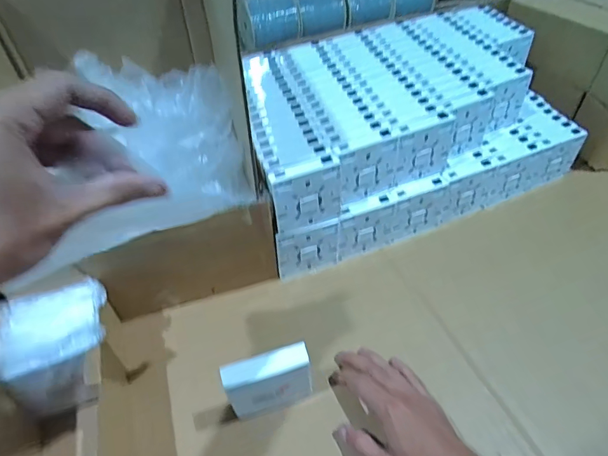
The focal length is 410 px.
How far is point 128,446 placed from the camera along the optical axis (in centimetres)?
42.1

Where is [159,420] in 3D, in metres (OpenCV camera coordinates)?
(-0.157, 0.209, 0.442)

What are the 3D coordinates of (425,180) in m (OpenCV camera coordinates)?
(0.173, -0.068, 0.582)

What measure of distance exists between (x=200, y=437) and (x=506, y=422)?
323 millimetres

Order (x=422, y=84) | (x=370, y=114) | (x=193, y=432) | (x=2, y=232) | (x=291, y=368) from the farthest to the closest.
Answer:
1. (x=422, y=84)
2. (x=370, y=114)
3. (x=193, y=432)
4. (x=291, y=368)
5. (x=2, y=232)

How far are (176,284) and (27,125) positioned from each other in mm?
328

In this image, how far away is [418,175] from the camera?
57.9cm

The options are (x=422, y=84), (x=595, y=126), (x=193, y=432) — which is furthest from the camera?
(x=595, y=126)

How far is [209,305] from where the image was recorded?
549 millimetres

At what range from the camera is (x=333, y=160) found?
477mm

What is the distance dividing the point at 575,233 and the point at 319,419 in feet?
1.597

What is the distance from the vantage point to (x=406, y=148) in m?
0.533

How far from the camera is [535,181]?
0.673m

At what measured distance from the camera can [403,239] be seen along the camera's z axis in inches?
24.19

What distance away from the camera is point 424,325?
51.9cm

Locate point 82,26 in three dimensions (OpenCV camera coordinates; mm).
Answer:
(-300, -273, 551)

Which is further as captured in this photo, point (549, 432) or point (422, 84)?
point (422, 84)

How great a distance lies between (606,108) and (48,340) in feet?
2.776

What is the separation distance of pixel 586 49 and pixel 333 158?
1.715 ft

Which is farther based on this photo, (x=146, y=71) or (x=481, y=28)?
(x=481, y=28)

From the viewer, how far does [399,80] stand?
1.989ft

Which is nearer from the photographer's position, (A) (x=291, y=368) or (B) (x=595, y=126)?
(A) (x=291, y=368)

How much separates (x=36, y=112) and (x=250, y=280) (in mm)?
391
